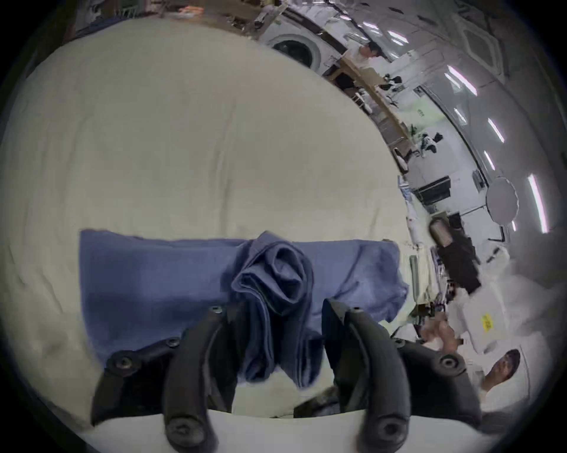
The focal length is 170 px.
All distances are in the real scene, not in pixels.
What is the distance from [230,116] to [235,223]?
0.534 feet

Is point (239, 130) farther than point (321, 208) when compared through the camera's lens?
No

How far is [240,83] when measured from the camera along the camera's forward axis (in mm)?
239

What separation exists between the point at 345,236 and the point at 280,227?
0.131 m

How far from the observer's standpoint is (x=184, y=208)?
138 mm

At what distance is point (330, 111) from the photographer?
0.453 metres

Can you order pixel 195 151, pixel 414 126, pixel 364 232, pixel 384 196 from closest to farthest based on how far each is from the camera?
pixel 195 151
pixel 364 232
pixel 384 196
pixel 414 126

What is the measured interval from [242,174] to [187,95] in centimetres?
15.8

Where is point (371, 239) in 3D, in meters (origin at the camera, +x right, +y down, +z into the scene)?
(0.186, 0.025, 0.325)

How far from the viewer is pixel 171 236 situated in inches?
4.90

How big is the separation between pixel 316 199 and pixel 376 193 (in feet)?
0.937

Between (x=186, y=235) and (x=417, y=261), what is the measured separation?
722 mm

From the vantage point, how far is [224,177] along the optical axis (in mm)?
171

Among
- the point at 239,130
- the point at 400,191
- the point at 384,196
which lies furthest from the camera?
the point at 400,191

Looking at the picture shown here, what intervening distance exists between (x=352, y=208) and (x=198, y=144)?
284 millimetres

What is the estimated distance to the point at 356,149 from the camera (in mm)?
451

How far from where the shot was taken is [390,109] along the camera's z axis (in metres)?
1.377

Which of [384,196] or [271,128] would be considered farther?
[384,196]

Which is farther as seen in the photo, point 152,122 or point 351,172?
point 351,172

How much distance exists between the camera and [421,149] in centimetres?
256.2

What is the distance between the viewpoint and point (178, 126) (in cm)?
15.1

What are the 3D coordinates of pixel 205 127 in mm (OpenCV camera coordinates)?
(-98, -125, 173)

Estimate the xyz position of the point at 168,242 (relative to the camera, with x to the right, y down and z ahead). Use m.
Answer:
(-0.100, 0.014, 0.123)
